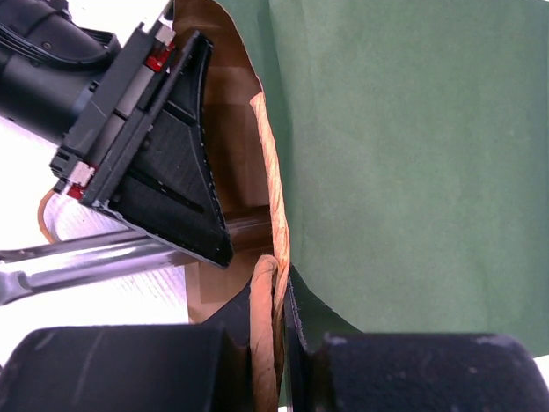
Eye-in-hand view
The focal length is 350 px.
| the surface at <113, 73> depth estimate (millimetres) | 153 |
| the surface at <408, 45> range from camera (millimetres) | 260 |
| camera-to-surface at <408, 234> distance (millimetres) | 261 |
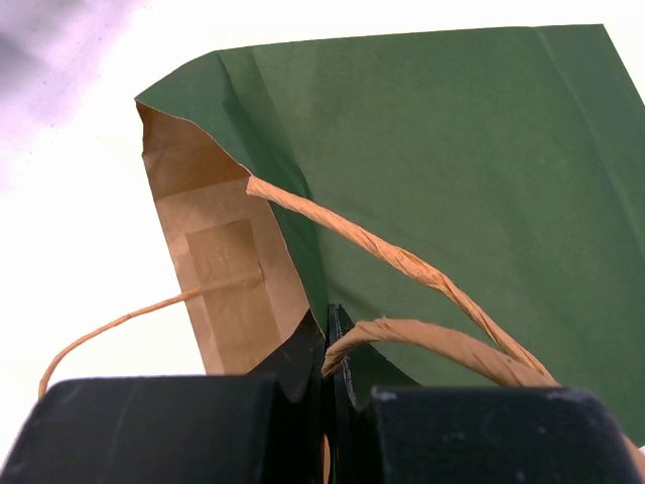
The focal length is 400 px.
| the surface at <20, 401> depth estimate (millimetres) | 310 |
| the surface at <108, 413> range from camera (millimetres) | 32 |
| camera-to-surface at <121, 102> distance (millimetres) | 343 |
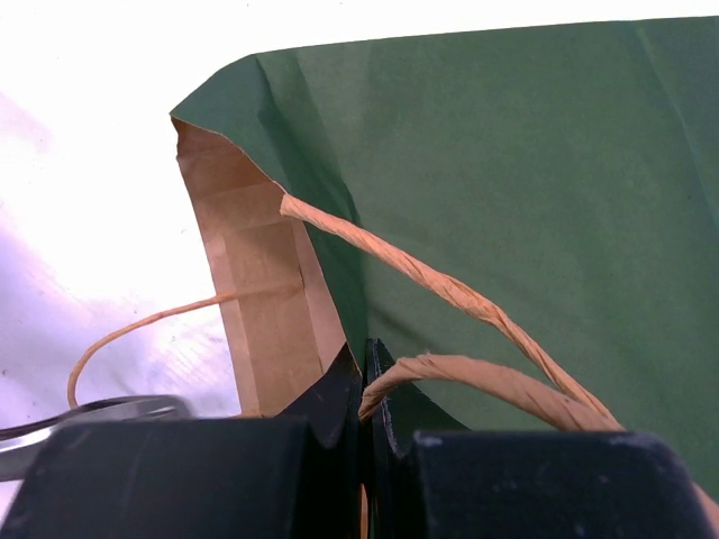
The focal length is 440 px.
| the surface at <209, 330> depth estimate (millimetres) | 311 |
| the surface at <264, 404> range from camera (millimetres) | 294 |
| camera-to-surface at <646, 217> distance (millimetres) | 297 |
